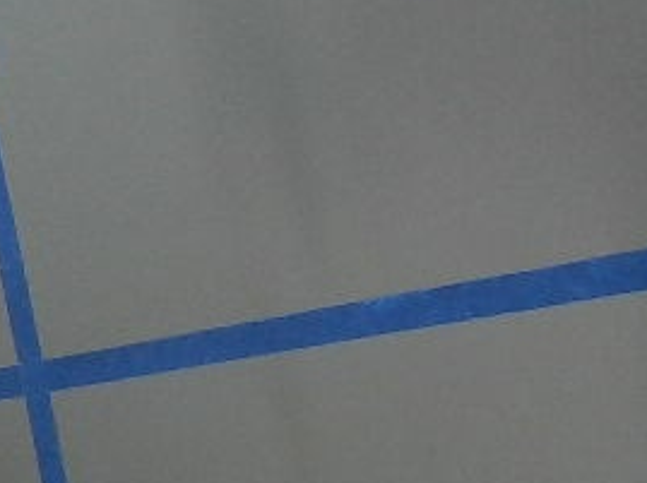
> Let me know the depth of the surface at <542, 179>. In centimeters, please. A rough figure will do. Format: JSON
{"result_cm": 27}
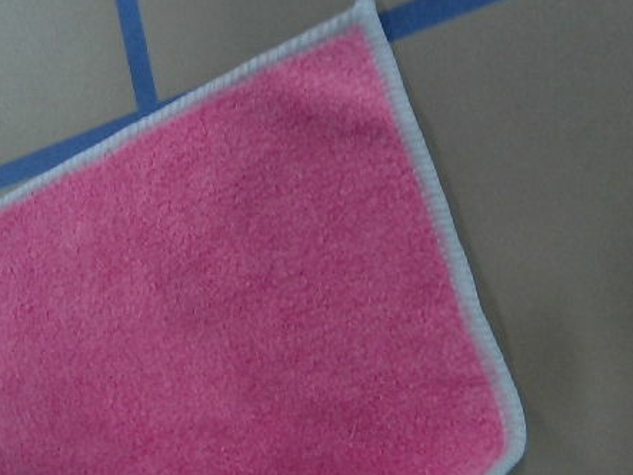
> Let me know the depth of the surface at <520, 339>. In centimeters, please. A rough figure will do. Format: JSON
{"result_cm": 20}
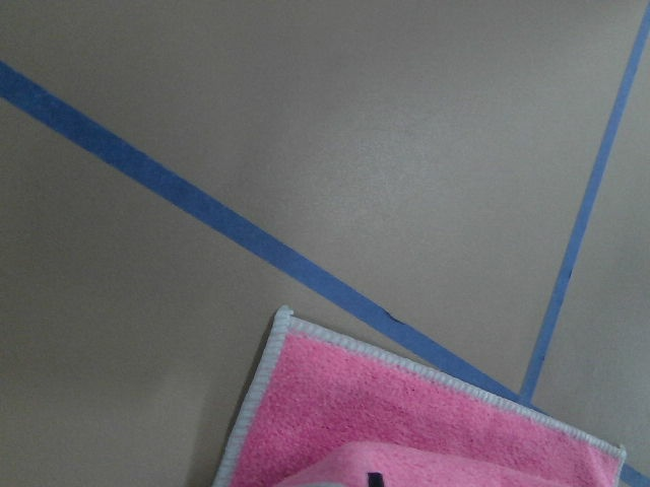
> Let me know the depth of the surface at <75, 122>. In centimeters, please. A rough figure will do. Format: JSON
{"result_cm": 16}
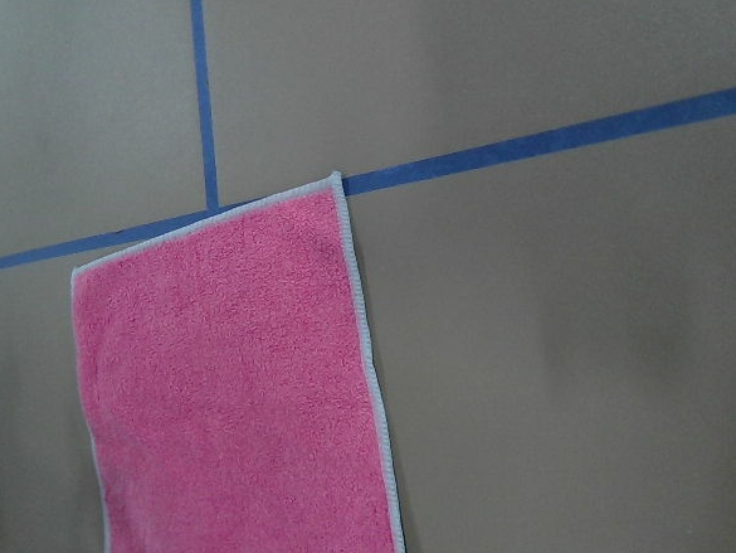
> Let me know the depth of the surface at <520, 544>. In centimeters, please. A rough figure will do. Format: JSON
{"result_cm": 26}
